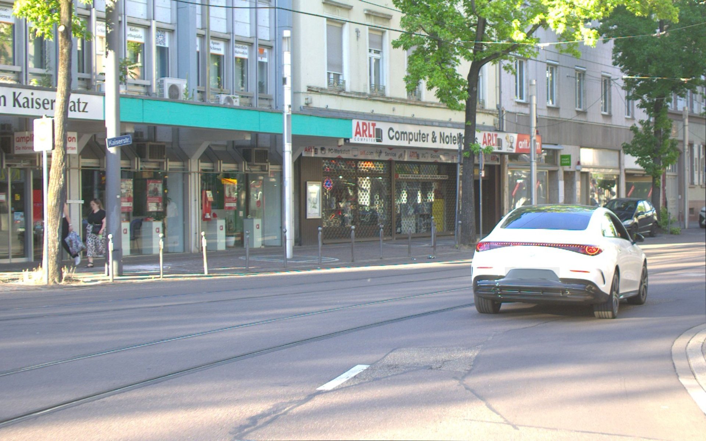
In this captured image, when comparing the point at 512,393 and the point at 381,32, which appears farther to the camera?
the point at 381,32

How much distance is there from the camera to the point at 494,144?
46053 mm

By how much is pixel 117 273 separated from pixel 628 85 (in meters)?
41.3

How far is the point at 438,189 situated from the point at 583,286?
3469 cm

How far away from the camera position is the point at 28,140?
29022 millimetres

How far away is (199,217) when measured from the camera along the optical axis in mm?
35027

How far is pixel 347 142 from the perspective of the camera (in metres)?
38.1

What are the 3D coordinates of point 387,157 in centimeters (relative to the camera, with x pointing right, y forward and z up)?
(126, 4314, 200)

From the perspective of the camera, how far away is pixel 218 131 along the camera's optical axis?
3479cm

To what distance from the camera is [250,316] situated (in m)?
16.4

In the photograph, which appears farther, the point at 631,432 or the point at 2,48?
the point at 2,48

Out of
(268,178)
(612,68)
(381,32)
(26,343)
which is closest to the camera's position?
(26,343)

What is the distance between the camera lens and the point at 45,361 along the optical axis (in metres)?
11.9

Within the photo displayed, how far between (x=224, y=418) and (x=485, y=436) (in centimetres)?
188

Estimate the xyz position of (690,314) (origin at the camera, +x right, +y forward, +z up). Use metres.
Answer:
(4.64, 17.17, -1.33)

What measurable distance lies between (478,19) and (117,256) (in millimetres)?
18591

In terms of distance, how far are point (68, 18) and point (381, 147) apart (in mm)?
18791

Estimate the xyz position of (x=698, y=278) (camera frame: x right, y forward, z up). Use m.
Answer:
(6.68, 24.18, -1.19)

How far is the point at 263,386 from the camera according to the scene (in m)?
10.3

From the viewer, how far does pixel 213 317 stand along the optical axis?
16.4 meters

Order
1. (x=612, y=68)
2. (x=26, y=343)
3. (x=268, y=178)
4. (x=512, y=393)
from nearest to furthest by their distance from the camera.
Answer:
(x=512, y=393), (x=26, y=343), (x=268, y=178), (x=612, y=68)

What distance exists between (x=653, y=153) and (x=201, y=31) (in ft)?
89.7

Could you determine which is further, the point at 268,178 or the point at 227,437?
the point at 268,178
